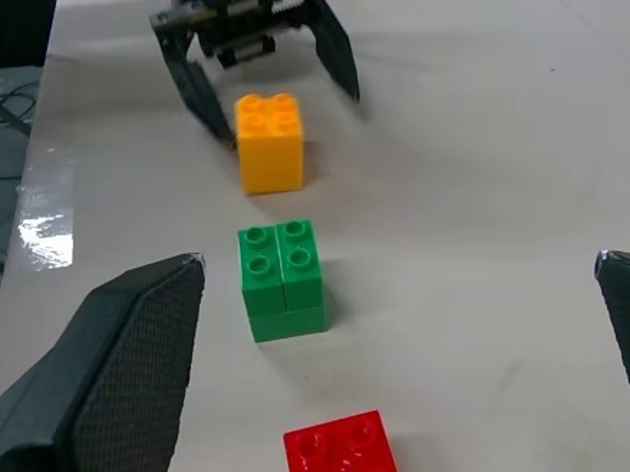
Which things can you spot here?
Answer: There are orange, green and red toy bricks, a black gripper at the top, and dark gripper fingers at the left and right edges, all over a pale surface.
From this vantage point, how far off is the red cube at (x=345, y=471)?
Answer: Estimated at 0.169 m.
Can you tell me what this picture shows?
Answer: It shows a robot gripper's view of a pale tabletop with a few colorful studded toy bricks, while another black gripper reaches in from the top near one of them.
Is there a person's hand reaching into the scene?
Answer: No, there isn't.
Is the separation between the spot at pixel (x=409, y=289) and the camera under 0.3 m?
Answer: Yep
